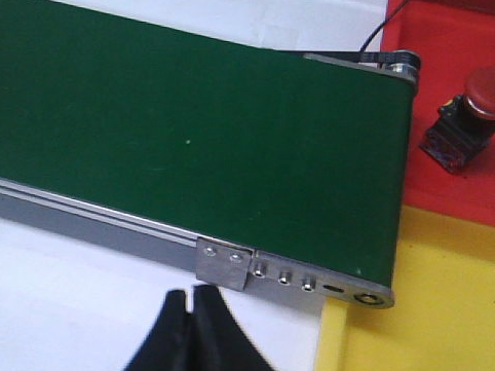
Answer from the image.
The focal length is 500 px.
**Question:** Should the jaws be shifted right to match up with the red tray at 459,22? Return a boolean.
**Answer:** true

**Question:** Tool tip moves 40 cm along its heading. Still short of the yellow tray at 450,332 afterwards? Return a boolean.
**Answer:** false

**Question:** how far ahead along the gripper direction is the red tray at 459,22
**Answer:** 37 cm

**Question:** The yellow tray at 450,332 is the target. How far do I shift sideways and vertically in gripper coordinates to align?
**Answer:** 17 cm right, 13 cm down

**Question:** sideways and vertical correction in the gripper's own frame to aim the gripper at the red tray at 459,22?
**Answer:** 24 cm right, 5 cm up

